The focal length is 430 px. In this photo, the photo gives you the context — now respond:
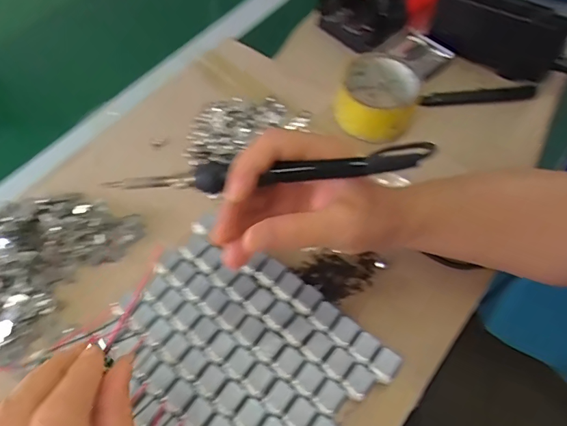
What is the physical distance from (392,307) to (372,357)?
0.06 meters

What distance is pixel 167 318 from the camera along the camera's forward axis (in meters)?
0.35

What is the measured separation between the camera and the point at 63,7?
112.9cm

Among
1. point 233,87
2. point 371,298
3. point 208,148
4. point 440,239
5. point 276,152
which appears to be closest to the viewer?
point 276,152

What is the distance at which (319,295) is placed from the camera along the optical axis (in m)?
0.37

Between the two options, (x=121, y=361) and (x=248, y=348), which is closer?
(x=121, y=361)

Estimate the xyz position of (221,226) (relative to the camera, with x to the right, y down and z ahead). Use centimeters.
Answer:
(-4.0, 0.9, 27.2)

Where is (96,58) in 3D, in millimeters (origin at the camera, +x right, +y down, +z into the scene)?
(-577, -475, 1263)

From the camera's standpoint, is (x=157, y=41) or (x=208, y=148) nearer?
(x=208, y=148)

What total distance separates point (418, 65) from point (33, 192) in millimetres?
465

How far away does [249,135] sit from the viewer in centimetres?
45.4

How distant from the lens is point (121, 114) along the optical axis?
0.48 meters

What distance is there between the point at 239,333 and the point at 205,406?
0.197 feet

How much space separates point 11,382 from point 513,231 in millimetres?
418

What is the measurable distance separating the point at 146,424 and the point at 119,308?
0.317ft

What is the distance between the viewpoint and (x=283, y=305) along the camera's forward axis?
14.28 inches

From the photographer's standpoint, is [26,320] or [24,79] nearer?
[26,320]

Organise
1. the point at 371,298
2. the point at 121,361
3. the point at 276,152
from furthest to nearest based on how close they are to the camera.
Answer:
1. the point at 371,298
2. the point at 276,152
3. the point at 121,361

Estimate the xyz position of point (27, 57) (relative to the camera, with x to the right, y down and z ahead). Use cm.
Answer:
(-73.2, -44.4, 115.4)

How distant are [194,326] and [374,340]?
14.7cm

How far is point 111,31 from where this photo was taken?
48.34 inches

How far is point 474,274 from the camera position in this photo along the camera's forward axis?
0.39 meters

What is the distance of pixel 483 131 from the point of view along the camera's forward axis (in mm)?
540
